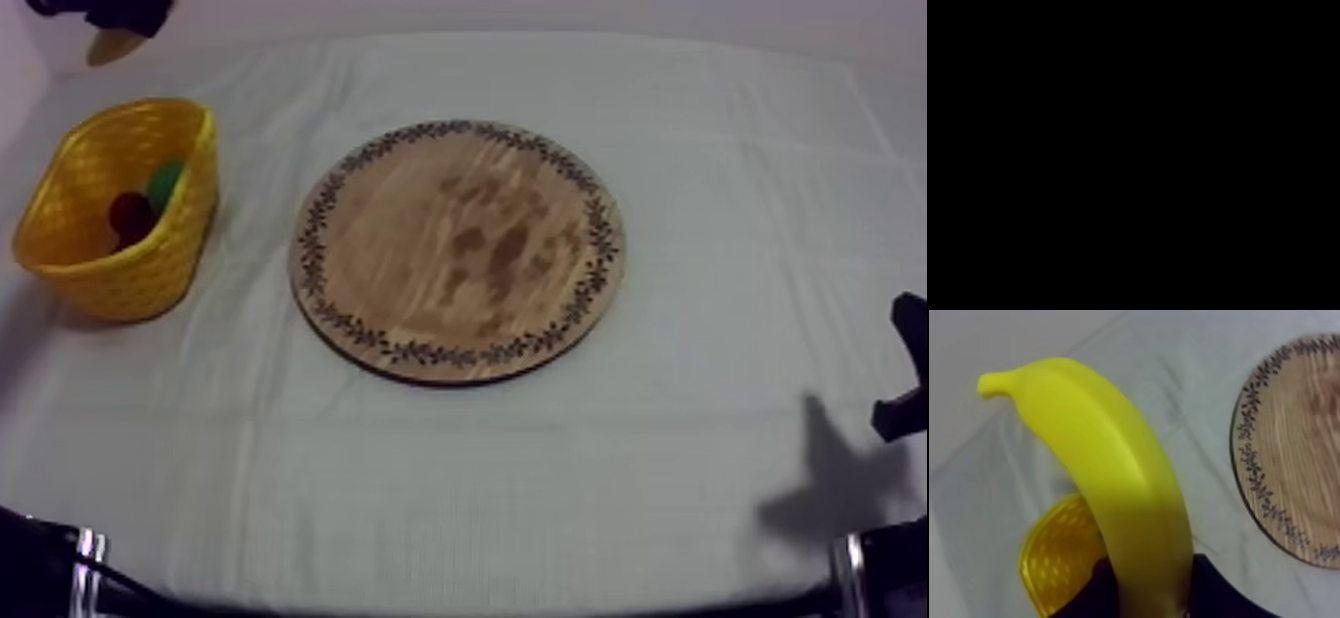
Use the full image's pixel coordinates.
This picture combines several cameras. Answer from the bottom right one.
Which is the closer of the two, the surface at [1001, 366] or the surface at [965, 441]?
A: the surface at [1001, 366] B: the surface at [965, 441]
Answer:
A: the surface at [1001, 366]
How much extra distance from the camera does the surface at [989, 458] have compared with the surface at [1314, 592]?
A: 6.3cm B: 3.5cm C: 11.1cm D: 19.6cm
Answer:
D: 19.6cm
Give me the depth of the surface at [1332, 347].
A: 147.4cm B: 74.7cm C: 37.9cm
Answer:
C: 37.9cm
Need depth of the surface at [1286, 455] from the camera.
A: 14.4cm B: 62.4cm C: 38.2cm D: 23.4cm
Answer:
C: 38.2cm
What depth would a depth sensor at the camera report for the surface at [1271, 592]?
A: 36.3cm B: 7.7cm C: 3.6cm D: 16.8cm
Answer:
A: 36.3cm
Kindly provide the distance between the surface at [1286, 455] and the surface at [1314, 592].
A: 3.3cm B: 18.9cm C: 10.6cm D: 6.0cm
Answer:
B: 18.9cm
